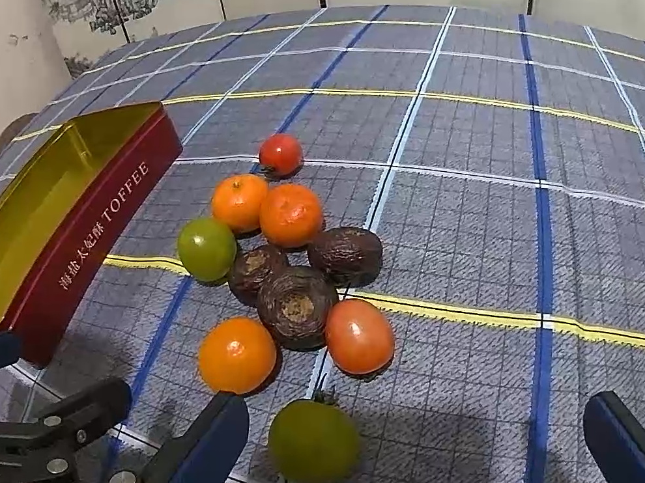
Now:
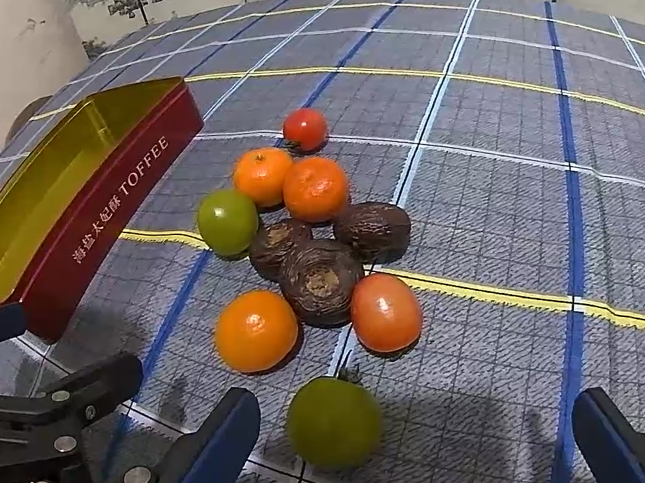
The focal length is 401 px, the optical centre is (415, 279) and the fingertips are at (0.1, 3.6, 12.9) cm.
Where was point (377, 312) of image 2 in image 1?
[350, 336]
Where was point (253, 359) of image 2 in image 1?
[235, 383]
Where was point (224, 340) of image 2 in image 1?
[207, 365]
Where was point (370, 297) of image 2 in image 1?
[343, 322]
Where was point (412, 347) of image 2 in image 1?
[386, 368]
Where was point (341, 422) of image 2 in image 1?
[321, 439]
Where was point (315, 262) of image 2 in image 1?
[290, 289]
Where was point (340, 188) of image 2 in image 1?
[314, 214]
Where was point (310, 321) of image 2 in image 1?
[288, 345]
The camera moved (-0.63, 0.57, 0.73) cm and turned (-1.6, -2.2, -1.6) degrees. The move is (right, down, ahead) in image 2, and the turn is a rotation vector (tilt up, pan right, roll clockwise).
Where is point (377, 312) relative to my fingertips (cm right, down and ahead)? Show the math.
In image 1: (350, 336)
Lens distortion: too large to triangulate
Depth ≈ 16.1 cm
Right of the camera = (x − centre x) × depth / focal length = (377 − 415) × 16.1 / 401 = -1.5 cm
Down from the camera = (y − centre y) × depth / focal length = (312 − 279) × 16.1 / 401 = 1.3 cm
From the fingertips = (right, down, depth) − fingertips = (-1.5, 1.3, 16.1) − (0.1, 3.6, 12.9) = (-1.6, -2.3, 3.2) cm
Between the fingers? no
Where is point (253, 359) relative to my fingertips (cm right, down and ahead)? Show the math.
In image 1: (235, 383)
Lens distortion: too large to triangulate
Depth ≈ 15.8 cm
Right of the camera ≈ -6.9 cm
Down from the camera ≈ 3.4 cm
From the fingertips = (right, down, depth) − fingertips = (-6.9, 3.4, 15.8) − (0.1, 3.6, 12.9) = (-7.0, -0.2, 2.9) cm
Between the fingers? no
